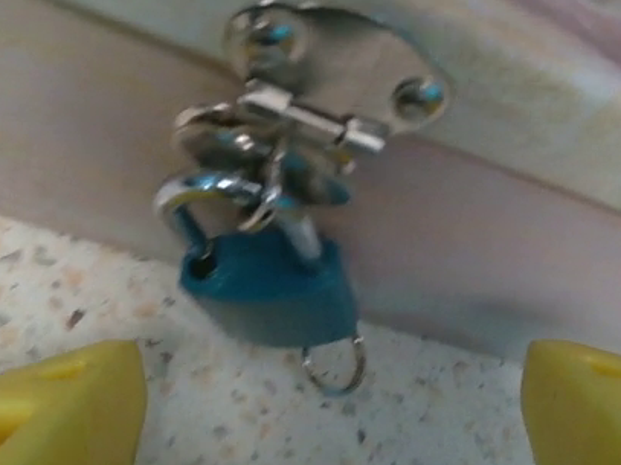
Q: If the padlock at pixel (x=267, y=288) and the silvery hasp at pixel (x=322, y=90) were towed in a line straight toward the camera, would the padlock at pixel (x=267, y=288) be in front?
(A) no
(B) yes
A: A
Q: Would the silvery hasp at pixel (x=322, y=90) lead if the padlock at pixel (x=267, y=288) and the silvery hasp at pixel (x=322, y=90) got reeled in toward the camera together?
(A) no
(B) yes
A: B
Q: If rows were numbered upward starting from the bottom edge, which of the silvery hasp at pixel (x=322, y=90) or the padlock at pixel (x=267, y=288) would be in a lower-numbered row?
(A) the silvery hasp
(B) the padlock
A: B
